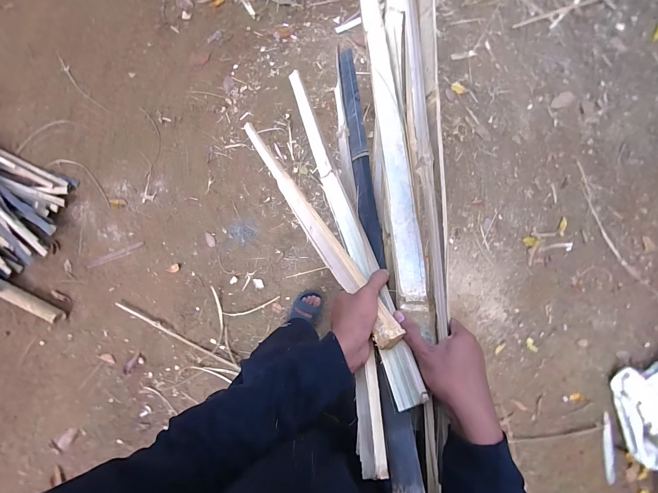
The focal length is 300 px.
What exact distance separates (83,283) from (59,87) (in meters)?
0.905

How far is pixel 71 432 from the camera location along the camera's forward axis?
1.243 m

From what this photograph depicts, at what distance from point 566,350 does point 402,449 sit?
5.162 feet

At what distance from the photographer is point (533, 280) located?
57.67 inches

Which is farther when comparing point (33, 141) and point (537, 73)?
point (537, 73)

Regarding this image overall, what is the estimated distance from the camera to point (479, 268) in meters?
1.441

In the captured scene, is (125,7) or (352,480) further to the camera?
(125,7)

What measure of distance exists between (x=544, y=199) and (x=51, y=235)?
225.8cm

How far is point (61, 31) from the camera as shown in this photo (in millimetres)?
1391

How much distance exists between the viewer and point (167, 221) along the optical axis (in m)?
1.367

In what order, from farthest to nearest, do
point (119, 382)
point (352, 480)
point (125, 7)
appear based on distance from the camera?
1. point (125, 7)
2. point (119, 382)
3. point (352, 480)

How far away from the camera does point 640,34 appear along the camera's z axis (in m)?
1.701

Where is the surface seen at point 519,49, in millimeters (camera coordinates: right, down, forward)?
(985, -1018, 1562)

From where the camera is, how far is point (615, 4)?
1.667 meters

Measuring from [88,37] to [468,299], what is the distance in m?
2.153

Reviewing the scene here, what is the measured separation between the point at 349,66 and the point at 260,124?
807 mm

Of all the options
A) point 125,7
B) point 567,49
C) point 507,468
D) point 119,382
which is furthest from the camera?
point 567,49

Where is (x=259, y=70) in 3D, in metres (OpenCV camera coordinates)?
(-0.336, -0.854, 1.467)

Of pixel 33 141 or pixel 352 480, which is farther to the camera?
pixel 33 141

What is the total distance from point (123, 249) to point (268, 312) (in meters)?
0.705

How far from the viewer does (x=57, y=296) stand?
1.284 meters

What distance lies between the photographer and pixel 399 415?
1.133ft

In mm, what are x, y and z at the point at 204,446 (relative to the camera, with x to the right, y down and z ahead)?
(-117, 188, 284)
